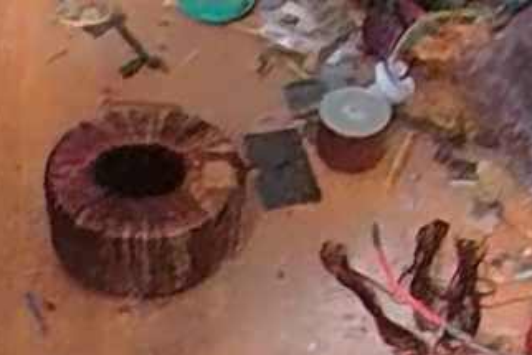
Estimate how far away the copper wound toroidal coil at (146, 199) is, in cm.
68.1
